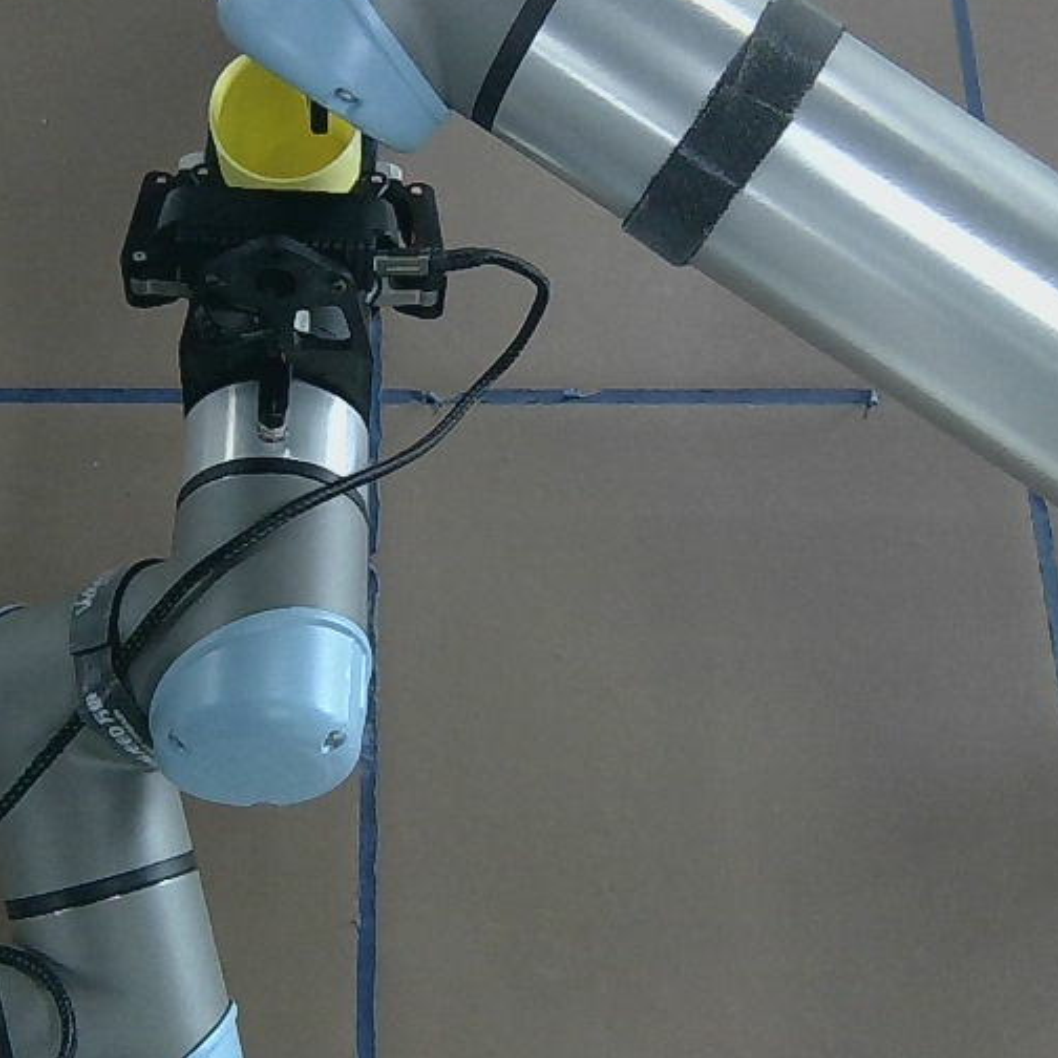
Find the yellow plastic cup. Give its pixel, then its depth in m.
(263, 137), 0.635 m
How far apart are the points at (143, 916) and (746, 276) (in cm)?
31.9
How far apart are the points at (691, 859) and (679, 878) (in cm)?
1.2
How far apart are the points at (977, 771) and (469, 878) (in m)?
0.290
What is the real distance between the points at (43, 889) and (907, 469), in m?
0.582
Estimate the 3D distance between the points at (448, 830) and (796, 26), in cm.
50.9
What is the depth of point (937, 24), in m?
0.996
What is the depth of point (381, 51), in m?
0.401
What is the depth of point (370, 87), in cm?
40.8
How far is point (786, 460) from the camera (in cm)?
88.8
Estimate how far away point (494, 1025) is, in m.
0.768
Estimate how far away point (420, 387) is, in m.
0.898
